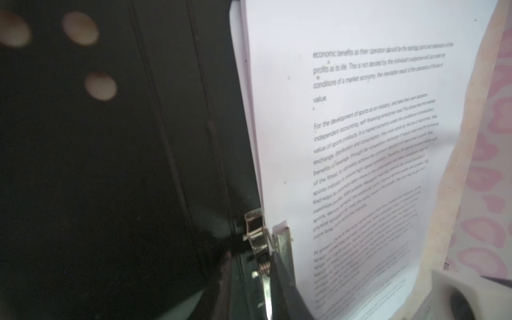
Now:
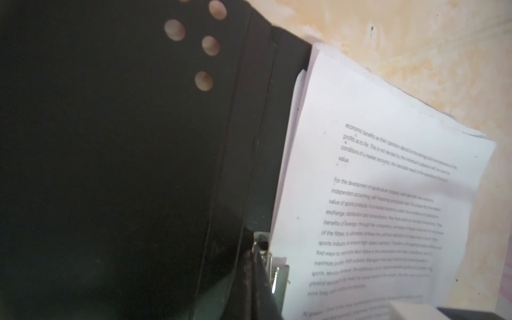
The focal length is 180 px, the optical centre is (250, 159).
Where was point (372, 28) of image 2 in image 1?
out of view
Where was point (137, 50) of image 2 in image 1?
out of view
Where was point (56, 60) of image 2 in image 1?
out of view
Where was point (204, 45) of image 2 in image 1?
moved
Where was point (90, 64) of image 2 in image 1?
out of view
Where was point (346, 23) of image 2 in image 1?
out of view
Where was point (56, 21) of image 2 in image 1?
out of view
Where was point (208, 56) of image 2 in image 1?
moved
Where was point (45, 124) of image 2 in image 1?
out of view
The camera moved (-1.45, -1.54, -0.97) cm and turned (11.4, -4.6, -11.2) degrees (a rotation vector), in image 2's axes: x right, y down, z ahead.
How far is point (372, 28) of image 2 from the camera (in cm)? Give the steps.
Match in image 1: out of view, so can't triangulate
Depth by eye ≈ 11.9 cm
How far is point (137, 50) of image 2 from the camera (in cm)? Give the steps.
Match in image 1: out of view, so can't triangulate
Depth by eye ≈ 7.1 cm
